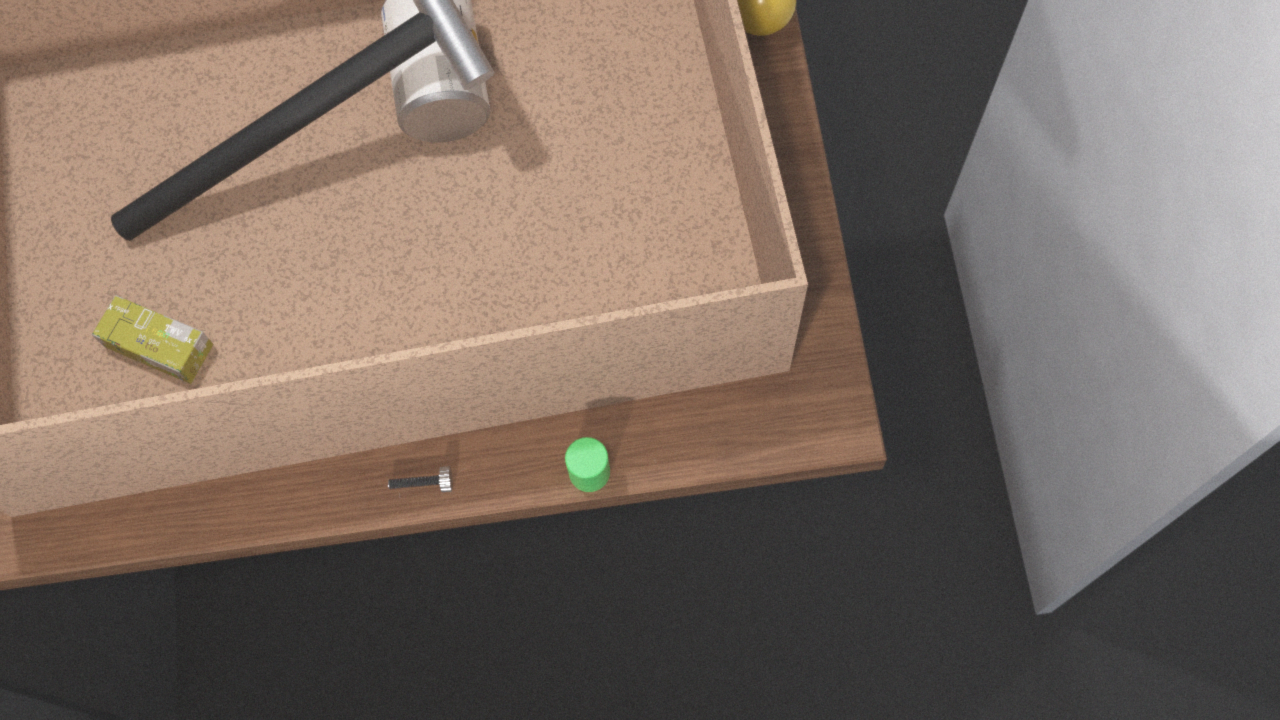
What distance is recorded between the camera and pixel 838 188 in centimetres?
210.1

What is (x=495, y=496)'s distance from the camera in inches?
43.03

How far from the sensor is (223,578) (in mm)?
1927

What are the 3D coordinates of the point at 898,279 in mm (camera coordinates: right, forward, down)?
(364, 2050, -113)

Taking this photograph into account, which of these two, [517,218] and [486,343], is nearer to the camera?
[486,343]

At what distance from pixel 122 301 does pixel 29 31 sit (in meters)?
0.255

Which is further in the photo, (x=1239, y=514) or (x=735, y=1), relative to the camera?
(x=1239, y=514)

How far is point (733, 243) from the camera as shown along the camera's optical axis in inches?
45.52

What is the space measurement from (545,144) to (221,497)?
379 millimetres

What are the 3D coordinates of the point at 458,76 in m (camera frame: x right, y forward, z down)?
(-0.136, 1.087, -0.212)

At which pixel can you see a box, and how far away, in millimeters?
(153,339), 1109 millimeters

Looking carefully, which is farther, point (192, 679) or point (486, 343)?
point (192, 679)

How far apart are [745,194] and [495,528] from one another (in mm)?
920

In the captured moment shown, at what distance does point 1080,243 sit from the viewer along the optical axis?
1.519 metres

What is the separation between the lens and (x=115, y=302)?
1.121m

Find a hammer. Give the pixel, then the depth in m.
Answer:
[311,106], 1.109 m

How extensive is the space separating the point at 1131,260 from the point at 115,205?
0.915m

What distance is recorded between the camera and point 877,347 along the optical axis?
201.6 cm

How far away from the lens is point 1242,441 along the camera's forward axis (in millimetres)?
1190
